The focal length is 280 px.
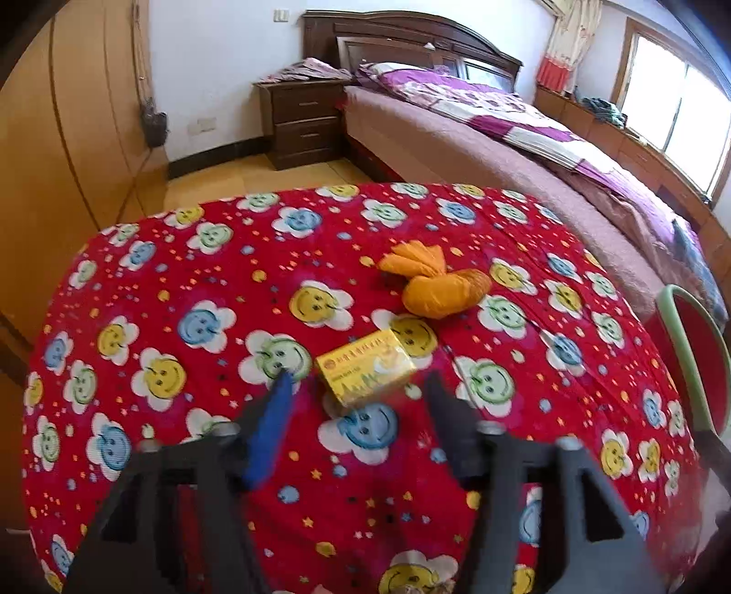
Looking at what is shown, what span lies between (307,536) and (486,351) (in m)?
0.137

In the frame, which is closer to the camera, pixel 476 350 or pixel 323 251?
pixel 476 350

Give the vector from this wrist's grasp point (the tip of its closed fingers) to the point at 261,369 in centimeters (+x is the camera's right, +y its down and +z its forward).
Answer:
(-5.2, 0.0, 0.5)

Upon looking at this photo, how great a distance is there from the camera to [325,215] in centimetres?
22.1

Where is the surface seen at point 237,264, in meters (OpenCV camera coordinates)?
(-0.086, -0.026, 0.181)

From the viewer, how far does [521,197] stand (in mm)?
291

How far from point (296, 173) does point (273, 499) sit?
154.7 centimetres

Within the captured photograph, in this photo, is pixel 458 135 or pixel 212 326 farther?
pixel 458 135

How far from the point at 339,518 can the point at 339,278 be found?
13.8 cm

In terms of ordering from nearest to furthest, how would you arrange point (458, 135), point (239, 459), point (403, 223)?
point (239, 459)
point (403, 223)
point (458, 135)

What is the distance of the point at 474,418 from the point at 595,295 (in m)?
0.213

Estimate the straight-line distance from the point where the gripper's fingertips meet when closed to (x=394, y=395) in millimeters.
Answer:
21

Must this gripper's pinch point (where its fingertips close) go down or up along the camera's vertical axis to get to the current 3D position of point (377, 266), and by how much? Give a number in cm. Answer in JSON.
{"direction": "up", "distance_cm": 5.9}

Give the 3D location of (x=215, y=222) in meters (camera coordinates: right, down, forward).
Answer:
(-0.125, -0.068, 0.209)

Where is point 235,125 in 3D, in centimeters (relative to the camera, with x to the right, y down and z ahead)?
(-76.7, -107.5, 133.3)

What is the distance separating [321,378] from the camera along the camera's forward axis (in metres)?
0.137

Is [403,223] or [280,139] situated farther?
[280,139]

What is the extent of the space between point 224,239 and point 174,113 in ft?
5.468

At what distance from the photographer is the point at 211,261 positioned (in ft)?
0.595

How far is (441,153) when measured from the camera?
84.9 cm

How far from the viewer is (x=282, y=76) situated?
107.9cm

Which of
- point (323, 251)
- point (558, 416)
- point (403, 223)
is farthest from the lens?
point (403, 223)

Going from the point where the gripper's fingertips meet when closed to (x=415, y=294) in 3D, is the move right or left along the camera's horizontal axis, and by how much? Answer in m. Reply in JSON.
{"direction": "right", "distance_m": 0.029}

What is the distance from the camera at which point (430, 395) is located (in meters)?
0.096

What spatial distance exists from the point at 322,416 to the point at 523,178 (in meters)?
0.809

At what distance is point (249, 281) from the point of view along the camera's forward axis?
0.565 ft

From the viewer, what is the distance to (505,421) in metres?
0.126
